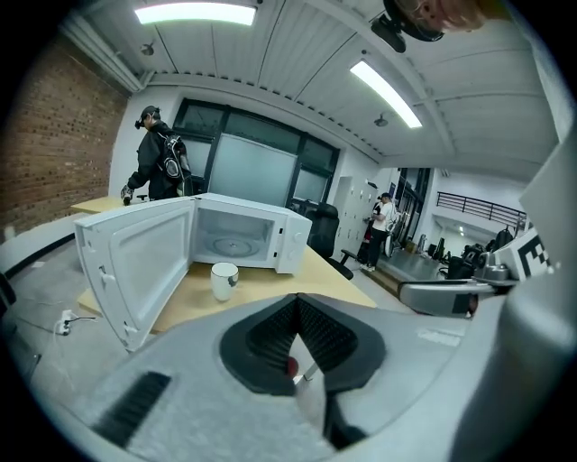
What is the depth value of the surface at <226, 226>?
about 0.71m

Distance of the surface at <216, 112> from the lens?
about 1.90m

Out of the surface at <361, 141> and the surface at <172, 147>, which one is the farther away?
the surface at <361, 141>

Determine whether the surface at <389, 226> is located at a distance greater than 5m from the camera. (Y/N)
N

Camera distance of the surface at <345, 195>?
about 2.47m

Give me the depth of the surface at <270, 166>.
about 2.52m

